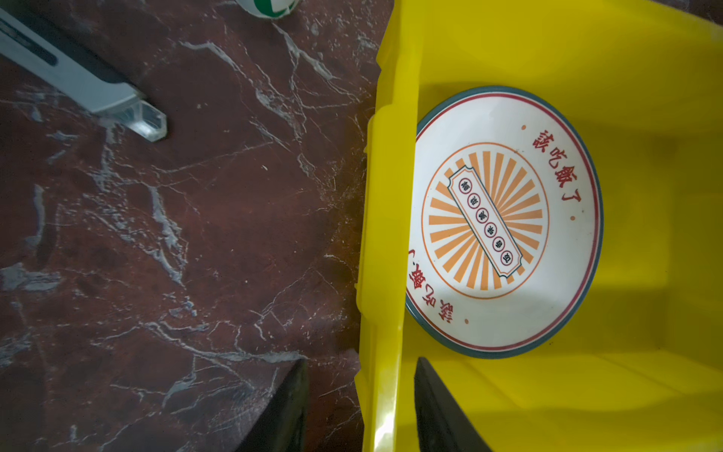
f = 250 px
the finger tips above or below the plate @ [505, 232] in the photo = Below.
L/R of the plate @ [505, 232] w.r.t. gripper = Right.
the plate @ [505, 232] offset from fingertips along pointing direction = 0.133 metres.
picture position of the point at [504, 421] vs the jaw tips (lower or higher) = Lower.
